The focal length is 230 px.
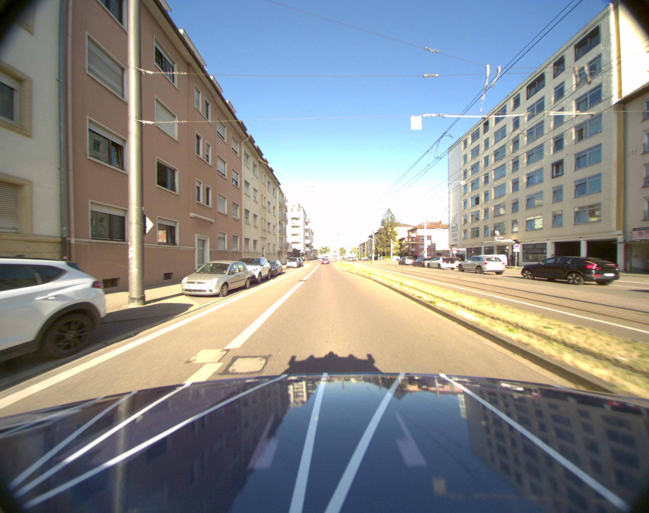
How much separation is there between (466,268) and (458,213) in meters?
29.3

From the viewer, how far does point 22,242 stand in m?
6.57

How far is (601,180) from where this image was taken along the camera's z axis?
21.4 m

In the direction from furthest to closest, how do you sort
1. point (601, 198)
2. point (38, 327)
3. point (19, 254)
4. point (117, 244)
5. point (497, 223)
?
point (497, 223) → point (601, 198) → point (117, 244) → point (19, 254) → point (38, 327)

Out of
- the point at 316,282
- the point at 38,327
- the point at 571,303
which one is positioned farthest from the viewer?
the point at 316,282

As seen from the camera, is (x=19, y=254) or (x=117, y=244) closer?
(x=19, y=254)

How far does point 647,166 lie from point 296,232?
6941 cm

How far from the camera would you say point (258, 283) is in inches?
545

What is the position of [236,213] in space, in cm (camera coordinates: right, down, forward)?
(-870, -450, 2228)

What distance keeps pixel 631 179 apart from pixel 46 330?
35.6m

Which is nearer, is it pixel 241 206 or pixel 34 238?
pixel 34 238

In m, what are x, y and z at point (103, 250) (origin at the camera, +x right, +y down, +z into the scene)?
(-8.78, -0.34, 8.99)

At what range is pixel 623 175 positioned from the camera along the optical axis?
2019 cm

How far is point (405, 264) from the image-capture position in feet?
130

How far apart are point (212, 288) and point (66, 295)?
501cm

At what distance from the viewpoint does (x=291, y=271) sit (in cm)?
2691

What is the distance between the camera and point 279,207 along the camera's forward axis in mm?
40638

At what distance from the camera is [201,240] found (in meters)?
15.9

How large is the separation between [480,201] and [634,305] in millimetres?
39111

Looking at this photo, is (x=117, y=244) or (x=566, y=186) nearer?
(x=117, y=244)

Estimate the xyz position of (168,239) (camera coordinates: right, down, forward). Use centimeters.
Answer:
(-908, -111, 1316)

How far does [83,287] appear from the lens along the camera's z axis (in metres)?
4.18

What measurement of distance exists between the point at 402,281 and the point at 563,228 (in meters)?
23.8
